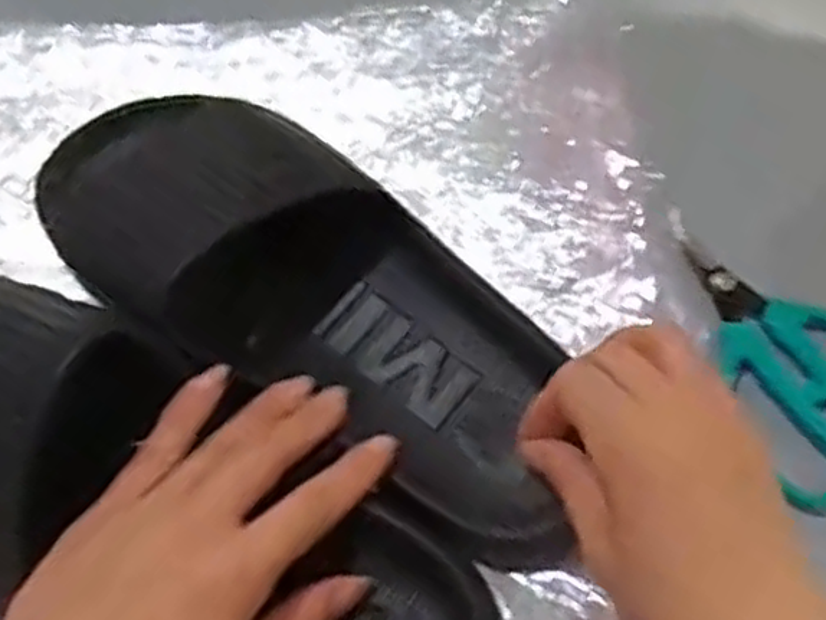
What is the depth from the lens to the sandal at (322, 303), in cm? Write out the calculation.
Edge pixels: (41, 166), (573, 537)
Physical size across the line of sight ≈ 25.8 cm
Size in pixels = sqrt((573 - 41)^2 + (537 - 166)^2) = 649 px
Focal length ≈ 940 px
Depth = focal length * physical size / size in pixels = 940 * 25.8 / 649 = 37.4 cm
